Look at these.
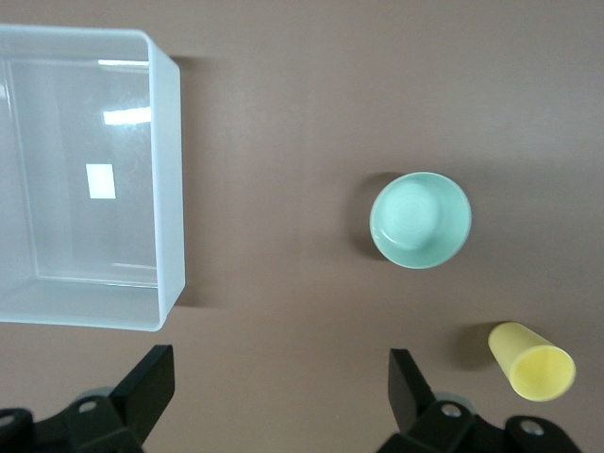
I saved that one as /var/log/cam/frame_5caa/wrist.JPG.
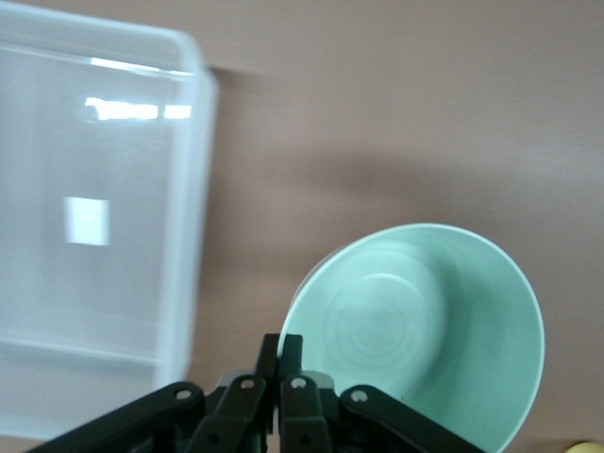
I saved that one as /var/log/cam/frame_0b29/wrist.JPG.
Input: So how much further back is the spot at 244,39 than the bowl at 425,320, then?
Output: 4.7 in
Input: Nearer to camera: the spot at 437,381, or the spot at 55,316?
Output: the spot at 437,381
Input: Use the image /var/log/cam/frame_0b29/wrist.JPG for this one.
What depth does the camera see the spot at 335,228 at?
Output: 14.2 in
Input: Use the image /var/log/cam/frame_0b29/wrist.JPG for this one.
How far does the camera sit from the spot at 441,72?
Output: 12.9 in
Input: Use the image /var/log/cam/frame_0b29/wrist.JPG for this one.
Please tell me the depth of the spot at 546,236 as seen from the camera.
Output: 14.3 in
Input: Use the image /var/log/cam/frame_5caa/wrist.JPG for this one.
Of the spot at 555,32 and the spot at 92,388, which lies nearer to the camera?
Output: the spot at 555,32
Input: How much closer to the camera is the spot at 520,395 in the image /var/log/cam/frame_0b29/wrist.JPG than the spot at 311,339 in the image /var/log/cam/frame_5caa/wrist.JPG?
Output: 14.7 in
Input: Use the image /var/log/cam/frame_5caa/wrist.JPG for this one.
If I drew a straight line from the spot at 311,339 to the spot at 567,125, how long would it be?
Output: 17.2 in
